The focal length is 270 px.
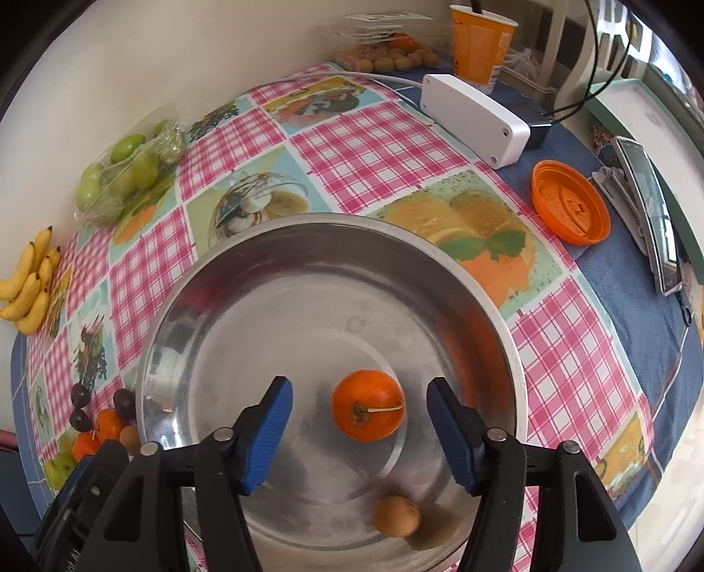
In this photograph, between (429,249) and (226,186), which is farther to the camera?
(226,186)

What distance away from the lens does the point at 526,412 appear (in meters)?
0.108

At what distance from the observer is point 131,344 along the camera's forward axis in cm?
18.0

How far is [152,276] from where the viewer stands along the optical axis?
197mm

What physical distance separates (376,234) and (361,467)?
0.443ft

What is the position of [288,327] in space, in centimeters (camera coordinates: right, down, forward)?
(-4.3, 1.1, 16.9)

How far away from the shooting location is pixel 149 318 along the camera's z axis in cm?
18.5

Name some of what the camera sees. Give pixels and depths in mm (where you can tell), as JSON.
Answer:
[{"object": "orange cup", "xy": [480, 45]}, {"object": "brown kiwi", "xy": [397, 516], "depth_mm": 116}, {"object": "white box", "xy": [472, 118], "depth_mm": 176}, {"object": "phone", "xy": [652, 210]}, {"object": "large metal bowl", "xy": [308, 273], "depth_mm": 172}, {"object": "orange lid", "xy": [570, 207], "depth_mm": 171}]

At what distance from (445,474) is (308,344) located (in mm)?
115

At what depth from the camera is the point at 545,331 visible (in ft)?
0.487

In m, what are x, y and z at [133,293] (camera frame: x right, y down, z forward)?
(-0.217, -0.016, 0.195)

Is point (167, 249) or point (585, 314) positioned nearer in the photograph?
point (585, 314)

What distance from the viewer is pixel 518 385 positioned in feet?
0.369

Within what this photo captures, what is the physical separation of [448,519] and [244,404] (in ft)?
0.473

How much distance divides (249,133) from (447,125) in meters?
0.212

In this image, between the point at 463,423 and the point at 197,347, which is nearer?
the point at 463,423

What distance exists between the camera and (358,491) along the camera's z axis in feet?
0.444

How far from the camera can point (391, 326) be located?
16.0 centimetres
